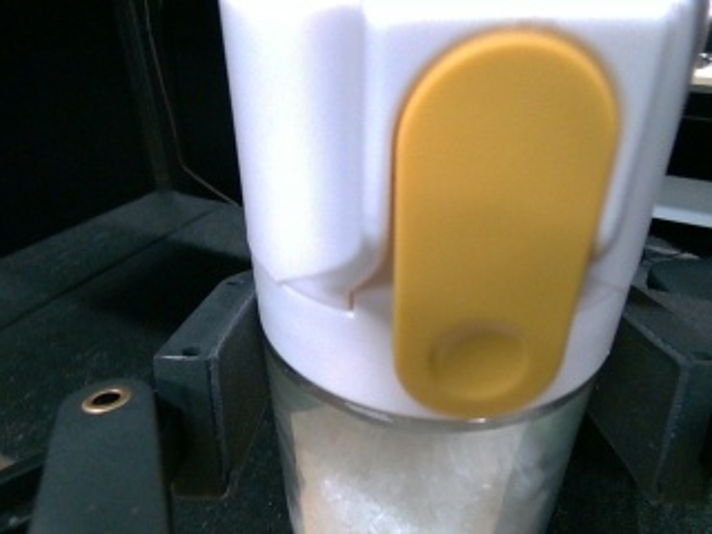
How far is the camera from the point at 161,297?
0.547 meters

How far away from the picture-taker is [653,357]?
72 mm

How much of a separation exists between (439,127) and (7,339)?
55.9 cm

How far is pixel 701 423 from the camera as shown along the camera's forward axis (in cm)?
6.8

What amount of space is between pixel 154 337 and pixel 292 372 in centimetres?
45.5

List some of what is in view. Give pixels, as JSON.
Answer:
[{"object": "clear shaker jar", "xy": [486, 223]}]

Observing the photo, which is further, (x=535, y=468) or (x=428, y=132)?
(x=535, y=468)

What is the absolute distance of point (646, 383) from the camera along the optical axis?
0.243 feet

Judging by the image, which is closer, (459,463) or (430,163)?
(430,163)

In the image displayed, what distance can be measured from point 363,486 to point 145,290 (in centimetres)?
53.7

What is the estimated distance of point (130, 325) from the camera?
50.0 cm

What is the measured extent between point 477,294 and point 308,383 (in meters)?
0.030

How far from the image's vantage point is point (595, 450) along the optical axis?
0.366m

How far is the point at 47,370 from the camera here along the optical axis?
1.453 ft

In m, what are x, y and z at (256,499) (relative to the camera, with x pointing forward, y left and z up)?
(0.330, 0.067, -0.158)

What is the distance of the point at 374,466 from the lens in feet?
0.243

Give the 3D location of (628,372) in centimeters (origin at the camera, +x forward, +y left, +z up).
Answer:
(7.9, -4.6, -1.8)

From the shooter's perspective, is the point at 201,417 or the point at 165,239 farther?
the point at 165,239
